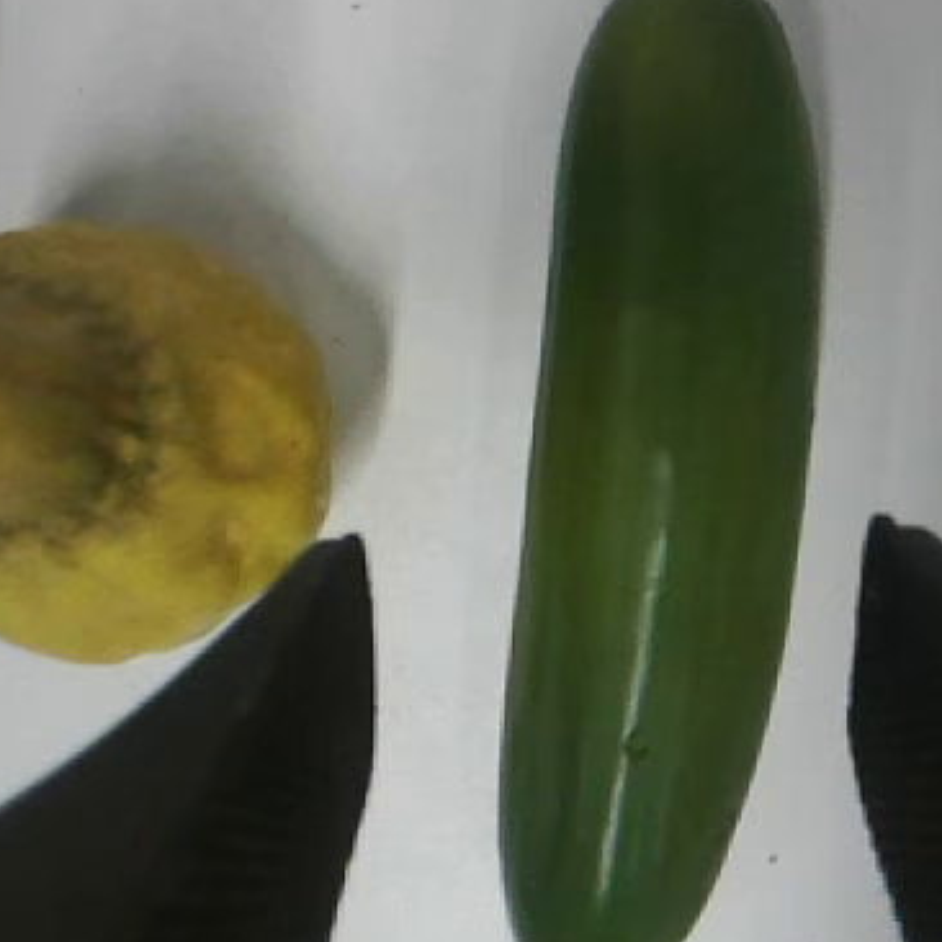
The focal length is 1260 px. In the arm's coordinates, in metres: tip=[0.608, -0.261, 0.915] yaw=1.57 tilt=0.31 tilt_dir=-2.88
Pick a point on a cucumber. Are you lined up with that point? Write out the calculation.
Cucumber: at (657, 477)
Going straight down, the gripper lands at: (643, 449)
Offset right in the image ≈ 0.002 m
Offset up in the image ≈ -0.004 m
Image right, in the arm's axes = (cos(yaw), sin(yaw)) = (cos(1.57), sin(1.57)) = (0.001, 1.000)
Image up, in the arm's axes = (-sin(yaw), cos(yaw)) = (-1.000, 0.001)
Move = offset right × image right + offset up × image up = 0.002 × (0.001, 1.000) + (-0.004) × (-1.000, 0.001) = (0.004, 0.002) m
New position = tip + move = (0.608, -0.261) + (0.004, 0.002) = (0.612, -0.259) m
Distance to move = √(0.004² + 0.002²) = 0.004 m
Lined up (within 0.02 m)? 0.004 < 0.02, so yes
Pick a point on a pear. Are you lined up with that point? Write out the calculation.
Pear: at (91, 436)
Going straight down, the gripper lands at: (643, 449)
Offset right in the image ≈ -0.075 m
Offset up in the image ≈ 0.007 m
Image right, in the arm's axes = (cos(yaw), sin(yaw)) = (cos(1.57), sin(1.57)) = (0.001, 1.000)
Image up, in the arm's axes = (-sin(yaw), cos(yaw)) = (-1.000, 0.001)
Move = offset right × image right + offset up × image up = -0.075 × (0.001, 1.000) + 0.007 × (-1.000, 0.001) = (-0.007, -0.075) m
New position = tip + move = (0.608, -0.261) + (-0.007, -0.075) = (0.601, -0.336) m
Distance to move = √((-0.007)² + (-0.075)²) = 0.075 m
Lined up (within 0.02 m)? 0.075 ≥ 0.02, so no
